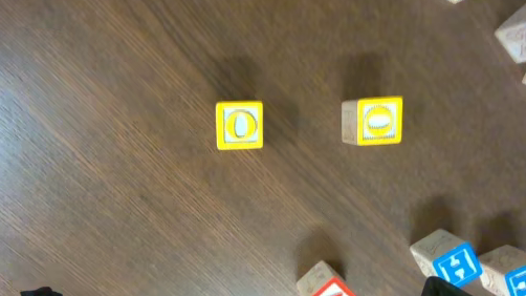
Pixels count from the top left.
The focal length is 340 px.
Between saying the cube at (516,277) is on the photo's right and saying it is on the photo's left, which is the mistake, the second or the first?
the second
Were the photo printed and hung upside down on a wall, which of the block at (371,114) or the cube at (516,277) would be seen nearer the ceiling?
the cube
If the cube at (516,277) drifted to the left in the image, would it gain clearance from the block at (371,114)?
no
